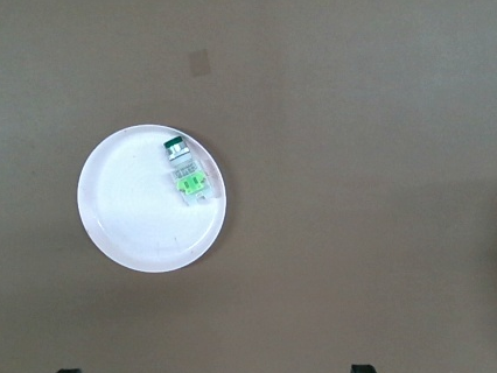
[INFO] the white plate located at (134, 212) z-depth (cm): 58
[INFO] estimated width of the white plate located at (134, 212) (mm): 186
